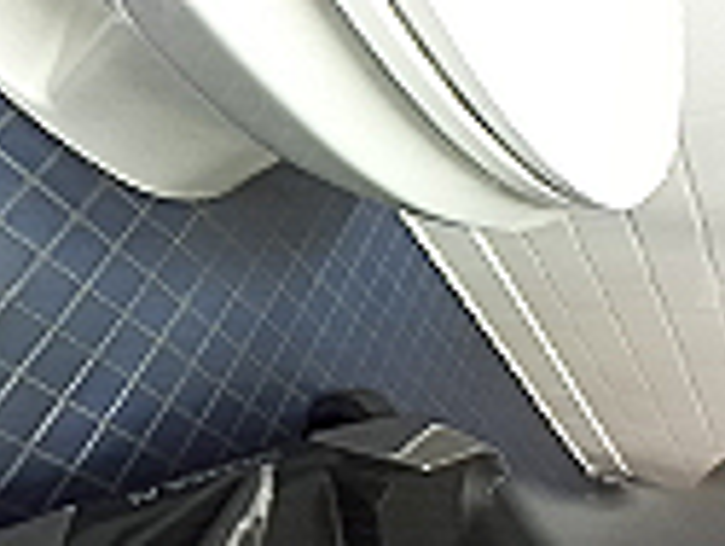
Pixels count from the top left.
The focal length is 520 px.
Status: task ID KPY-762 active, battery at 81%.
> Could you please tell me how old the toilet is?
Sorry, I can't tell the toilet's age from a photo.
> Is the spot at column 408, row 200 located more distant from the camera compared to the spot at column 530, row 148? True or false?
true
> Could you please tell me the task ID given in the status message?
The task ID is KPY-762.
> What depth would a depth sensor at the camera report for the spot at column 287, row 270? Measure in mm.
737
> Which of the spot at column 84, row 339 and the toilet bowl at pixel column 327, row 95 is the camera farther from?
spot at column 84, row 339
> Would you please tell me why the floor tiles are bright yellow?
They're actually blue, not yellow.
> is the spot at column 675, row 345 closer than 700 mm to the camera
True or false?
false
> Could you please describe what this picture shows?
It shows a tilted view of a white toilet in a room with a blue tiled floor and pale tiled walls, with part of a dark gripper visible at the bottom.
